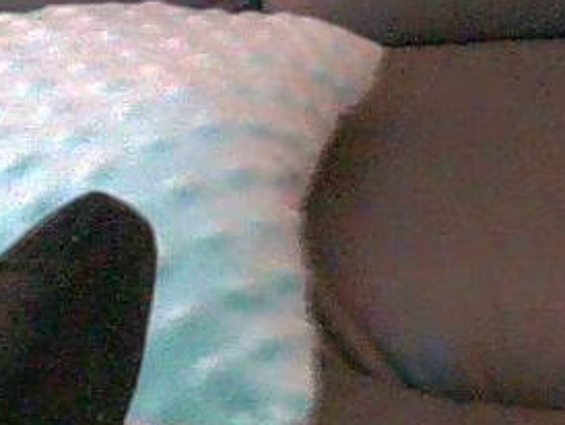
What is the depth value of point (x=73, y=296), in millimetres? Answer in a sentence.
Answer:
Along the camera's viewing axis, point (x=73, y=296) is 77 millimetres out.
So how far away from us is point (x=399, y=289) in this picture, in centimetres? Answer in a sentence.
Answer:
Relative to the camera, point (x=399, y=289) sits at a depth of 35 centimetres.
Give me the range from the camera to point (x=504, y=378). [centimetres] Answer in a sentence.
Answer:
From where the picture was taken, point (x=504, y=378) is about 32 centimetres away.
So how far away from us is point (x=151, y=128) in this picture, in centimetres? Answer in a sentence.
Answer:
In camera coordinates, point (x=151, y=128) has a depth of 29 centimetres.
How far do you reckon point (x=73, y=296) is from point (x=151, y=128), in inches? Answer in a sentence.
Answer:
Measured point to point, point (x=73, y=296) and point (x=151, y=128) are 8 inches apart.
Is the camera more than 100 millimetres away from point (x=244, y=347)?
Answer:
yes
